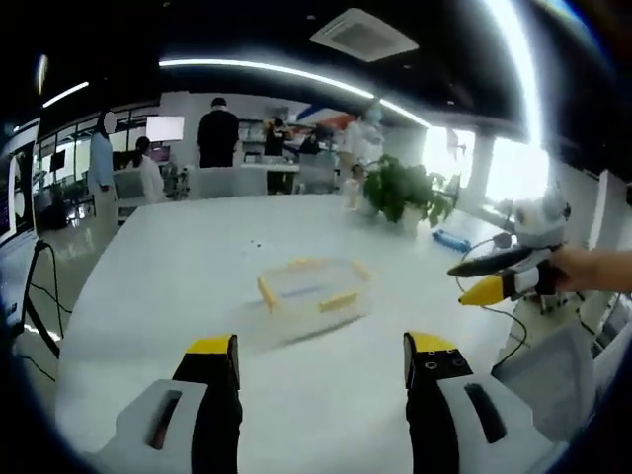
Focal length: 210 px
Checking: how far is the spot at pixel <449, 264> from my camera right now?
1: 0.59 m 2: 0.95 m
1: 0.59 m
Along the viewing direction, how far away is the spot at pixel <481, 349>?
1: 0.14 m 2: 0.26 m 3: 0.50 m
2: 0.26 m
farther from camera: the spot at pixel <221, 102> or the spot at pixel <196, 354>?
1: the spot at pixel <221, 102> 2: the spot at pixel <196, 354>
1: the spot at pixel <221, 102>
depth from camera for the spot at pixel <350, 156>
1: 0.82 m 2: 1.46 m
2: 1.46 m
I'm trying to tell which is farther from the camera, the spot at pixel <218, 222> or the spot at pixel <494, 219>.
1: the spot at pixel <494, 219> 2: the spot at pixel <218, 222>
1: the spot at pixel <494, 219>
